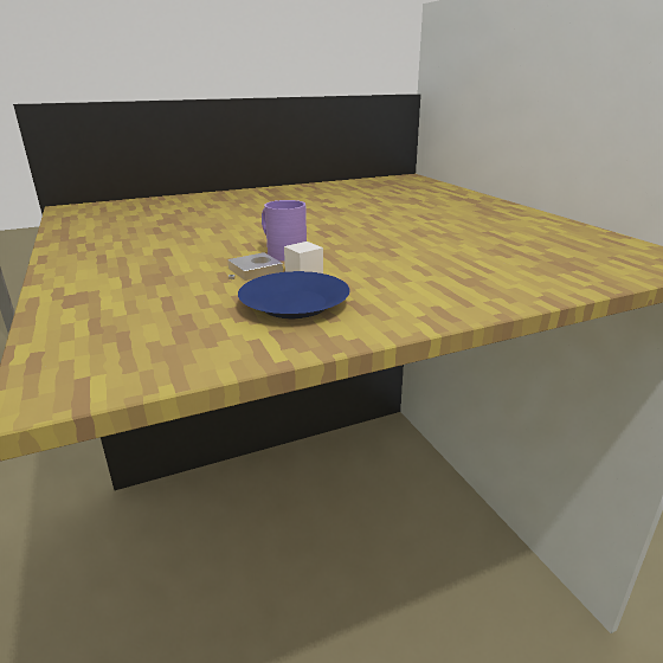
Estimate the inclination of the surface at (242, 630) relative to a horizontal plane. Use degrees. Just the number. 0
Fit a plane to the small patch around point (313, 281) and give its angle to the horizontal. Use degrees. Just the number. 30
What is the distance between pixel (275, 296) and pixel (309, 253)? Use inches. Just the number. 4
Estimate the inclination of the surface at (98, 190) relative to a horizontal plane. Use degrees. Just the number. 90
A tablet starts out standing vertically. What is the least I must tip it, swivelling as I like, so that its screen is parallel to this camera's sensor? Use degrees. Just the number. 27
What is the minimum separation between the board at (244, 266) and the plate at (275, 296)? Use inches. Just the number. 2
